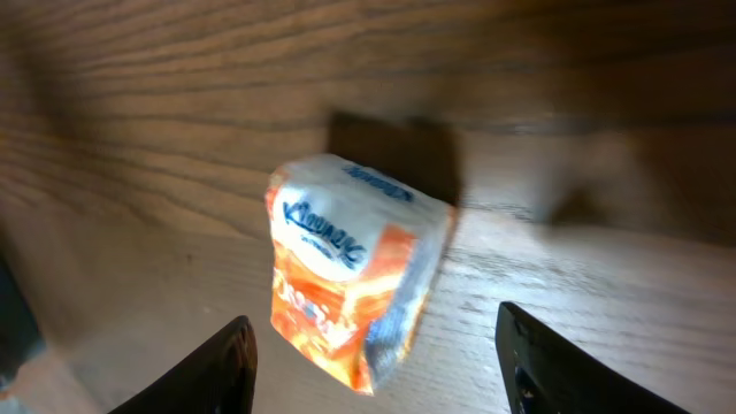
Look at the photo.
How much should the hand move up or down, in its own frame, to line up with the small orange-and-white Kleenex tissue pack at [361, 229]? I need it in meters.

0.023 up

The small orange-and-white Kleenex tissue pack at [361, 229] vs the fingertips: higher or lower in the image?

higher

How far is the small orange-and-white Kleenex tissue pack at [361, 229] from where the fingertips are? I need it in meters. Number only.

0.029

